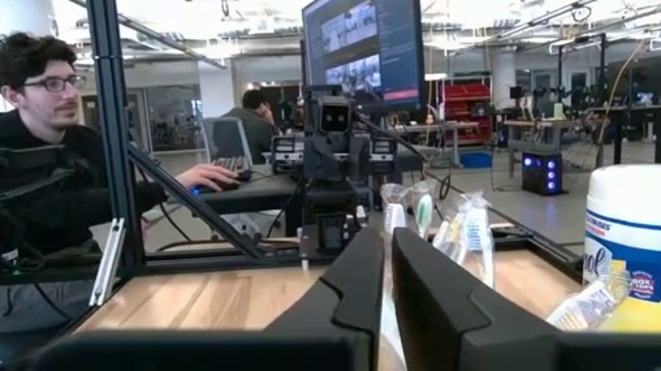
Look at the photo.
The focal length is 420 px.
Figure out whether point (171, 149) or point (73, 17) is nearer the camera. Format: JSON Answer: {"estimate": "point (73, 17)"}
Work out how far point (207, 5) is from the camera's viewpoint. Use feet. Format: JSON Answer: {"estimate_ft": 17.1}
I want to know how far point (68, 1) is from the camera. Use feet. Format: JSON Answer: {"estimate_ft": 14.3}
